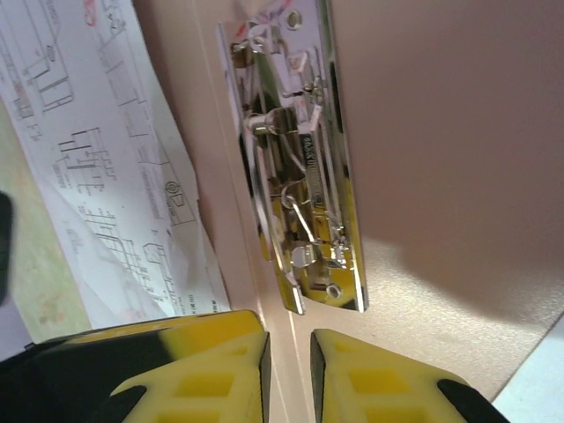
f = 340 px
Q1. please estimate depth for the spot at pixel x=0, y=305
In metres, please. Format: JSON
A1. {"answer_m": 0.130}

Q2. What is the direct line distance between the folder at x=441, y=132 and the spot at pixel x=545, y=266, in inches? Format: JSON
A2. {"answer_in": 1.6}

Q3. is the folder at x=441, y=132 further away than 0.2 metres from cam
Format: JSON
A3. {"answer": false}

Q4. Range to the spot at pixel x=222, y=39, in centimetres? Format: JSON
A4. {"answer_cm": 11.0}

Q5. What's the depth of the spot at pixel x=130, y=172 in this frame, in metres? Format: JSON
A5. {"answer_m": 0.184}

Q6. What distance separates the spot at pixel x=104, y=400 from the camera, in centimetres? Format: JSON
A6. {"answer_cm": 9.4}

